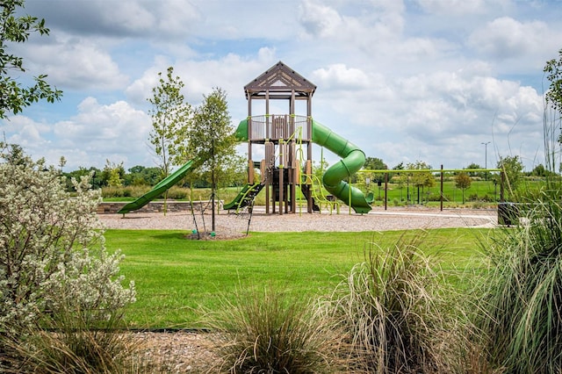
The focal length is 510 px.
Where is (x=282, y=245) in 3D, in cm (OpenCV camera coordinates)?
(3, 126, 1090)

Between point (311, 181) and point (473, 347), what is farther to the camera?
point (311, 181)

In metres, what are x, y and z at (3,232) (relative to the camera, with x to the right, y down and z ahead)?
(-1.87, 0.30, 3.41)

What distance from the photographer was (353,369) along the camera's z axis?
3102mm

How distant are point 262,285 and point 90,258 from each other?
2.41 m

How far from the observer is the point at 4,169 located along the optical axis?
11.8 feet

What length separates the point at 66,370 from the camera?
2.75 metres

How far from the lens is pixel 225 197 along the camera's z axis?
32.0 m

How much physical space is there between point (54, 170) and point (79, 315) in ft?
4.05

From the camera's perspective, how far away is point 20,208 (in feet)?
11.5

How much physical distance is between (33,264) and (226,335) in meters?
1.43

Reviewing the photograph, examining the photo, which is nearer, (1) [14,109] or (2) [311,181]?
(1) [14,109]

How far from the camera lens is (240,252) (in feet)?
33.5

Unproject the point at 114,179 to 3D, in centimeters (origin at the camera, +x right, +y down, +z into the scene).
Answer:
(-1111, -50, 3384)

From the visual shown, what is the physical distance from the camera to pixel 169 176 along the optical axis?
67.4ft

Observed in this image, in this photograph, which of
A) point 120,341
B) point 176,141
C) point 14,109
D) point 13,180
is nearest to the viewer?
point 120,341

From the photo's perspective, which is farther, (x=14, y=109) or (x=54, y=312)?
(x=14, y=109)

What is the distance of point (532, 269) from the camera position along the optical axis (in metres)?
3.25

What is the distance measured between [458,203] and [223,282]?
99.1 ft

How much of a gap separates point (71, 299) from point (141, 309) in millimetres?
1698

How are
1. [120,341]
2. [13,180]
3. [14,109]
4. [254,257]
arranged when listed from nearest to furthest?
[120,341] < [13,180] < [14,109] < [254,257]

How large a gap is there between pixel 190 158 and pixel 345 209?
12250mm

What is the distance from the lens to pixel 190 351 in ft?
11.7
